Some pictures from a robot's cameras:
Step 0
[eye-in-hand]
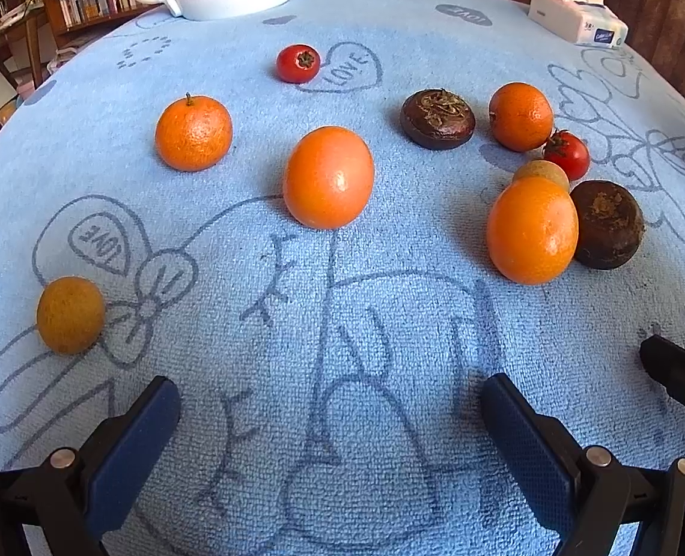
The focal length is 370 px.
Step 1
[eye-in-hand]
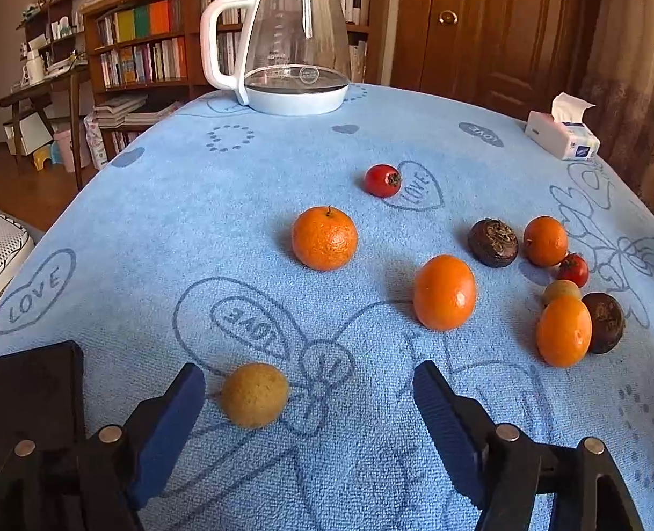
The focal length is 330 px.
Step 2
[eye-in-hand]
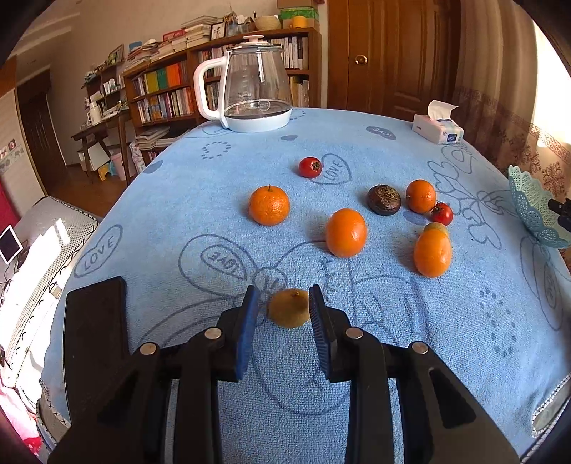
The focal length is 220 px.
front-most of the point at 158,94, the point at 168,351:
The point at 168,351.
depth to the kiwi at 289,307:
5.2 in.
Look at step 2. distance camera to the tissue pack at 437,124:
14.7 in.
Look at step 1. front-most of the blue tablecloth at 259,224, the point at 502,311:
The point at 502,311.
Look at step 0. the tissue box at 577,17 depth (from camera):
11.8 in.
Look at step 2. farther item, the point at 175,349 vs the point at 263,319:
The point at 263,319.
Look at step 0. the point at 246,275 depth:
5.4 in.
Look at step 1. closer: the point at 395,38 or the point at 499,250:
The point at 499,250.
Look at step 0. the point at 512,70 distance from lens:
9.8 in.
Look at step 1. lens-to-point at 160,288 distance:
7.0 in.
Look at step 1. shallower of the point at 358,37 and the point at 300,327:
The point at 300,327.
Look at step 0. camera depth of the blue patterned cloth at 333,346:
4.8 in.
